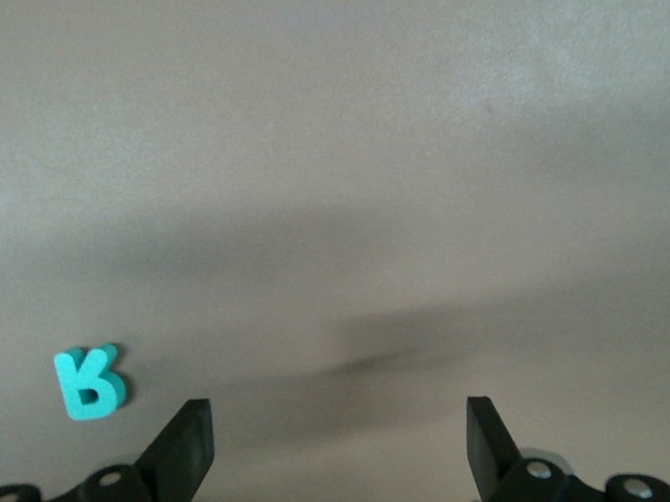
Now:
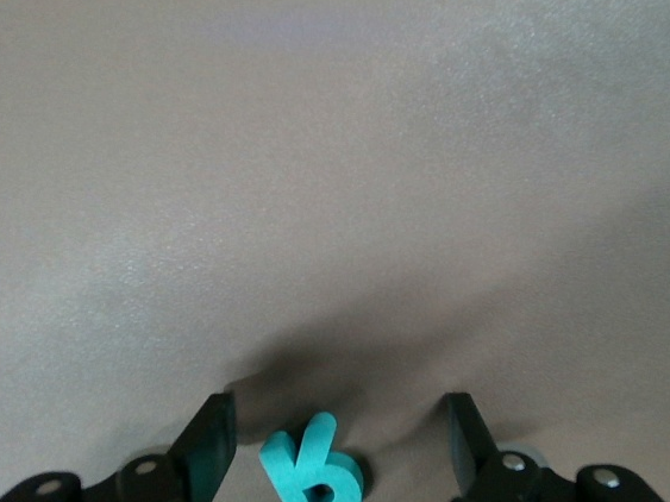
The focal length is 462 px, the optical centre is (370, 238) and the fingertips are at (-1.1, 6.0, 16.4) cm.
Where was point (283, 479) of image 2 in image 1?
[66, 379]
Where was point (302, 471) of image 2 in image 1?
[81, 377]
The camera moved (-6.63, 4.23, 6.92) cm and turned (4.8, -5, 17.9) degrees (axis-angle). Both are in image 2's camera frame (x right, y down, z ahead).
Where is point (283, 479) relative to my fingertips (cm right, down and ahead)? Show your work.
Same point in image 1: (66, 379)
Lens distortion: small
Corrected for the turn = (66, 379) rotated by (-4.8, 5, -17.9) degrees = (172, 495)
Shift in x = 172 - 283 = -111 px
Pixels from centre = 172 - 370 = -198 px
Depth = (focal length × move right - pixels from centre × move ahead) / shift = (462 × (-6.63) - (-198) × 6.92) / (-111) = (-3063.06 - (-1370.16)) / (-111) = -1692.9 / (-111) = 15.3 cm
Right of the camera = (x - centre x) × depth / focal length = (283 - 370) × 15.3 / 462 = -2.9 cm
Down from the camera = (y - centre y) × depth / focal length = (479 - 238) × 15.3 / 462 = 8.0 cm
From the fingertips = (right, down, depth) - fingertips = (-2.9, 8.0, 15.3) - (-1.1, 6.0, 16.4) = (-1.8, 2.0, -1.1) cm
Between the fingers? no
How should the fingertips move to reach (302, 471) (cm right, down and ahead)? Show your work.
Same point in image 1: (81, 377)
Lens distortion: small
Corrected for the turn = (81, 377) rotated by (-4.8, 5, -17.9) degrees = (185, 489)
Shift in x = 185 - 302 = -117 px
Pixels from centre = 185 - 370 = -185 px
Depth = (focal length × move right - pixels from centre × move ahead) / shift = (462 × (-6.63) - (-185) × 6.92) / (-117) = (-3063.06 - (-1280.2)) / (-117) = -1782.86 / (-117) = 15.2 cm
Right of the camera = (x - centre x) × depth / focal length = (302 - 370) × 15.2 / 462 = -2.2 cm
Down from the camera = (y - centre y) × depth / focal length = (471 - 238) × 15.2 / 462 = 7.7 cm
From the fingertips = (right, down, depth) - fingertips = (-2.2, 7.7, 15.2) - (-1.1, 6.0, 16.4) = (-1.1, 1.7, -1.2) cm
Between the fingers? maybe
